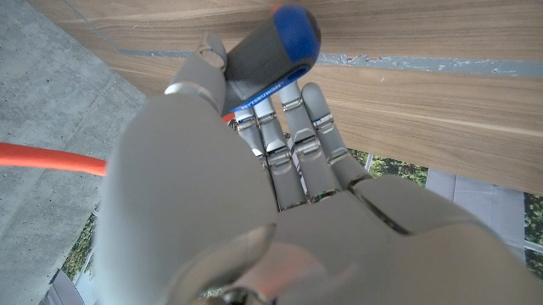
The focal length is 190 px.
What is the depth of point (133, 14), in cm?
38.2
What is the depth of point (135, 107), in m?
0.84
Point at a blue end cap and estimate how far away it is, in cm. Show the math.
Location: (299, 30)
Opposite edges: (282, 40), (317, 26)
Span in pixels = sqrt((317 - 282)^2 + (40 - 26)^2) = 38 px
Real span ≈ 2.1 cm
Distance from the camera = focal length * real span / span in pixels = 190 * 2.1 / 38 = 10.5 cm
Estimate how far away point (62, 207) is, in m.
0.71
